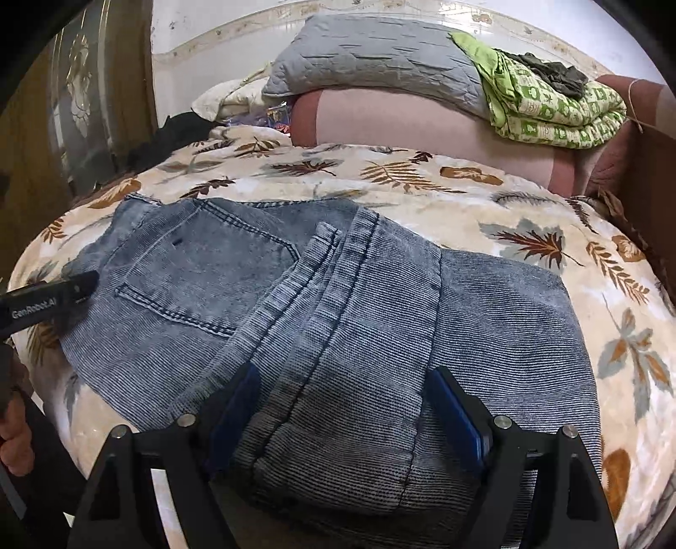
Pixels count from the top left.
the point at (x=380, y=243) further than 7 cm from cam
yes
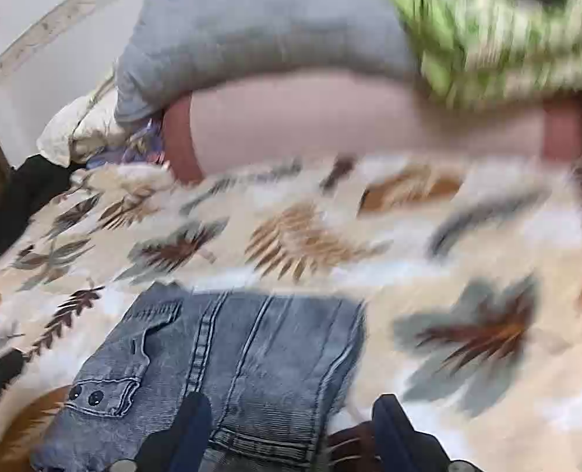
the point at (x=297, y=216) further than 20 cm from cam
yes
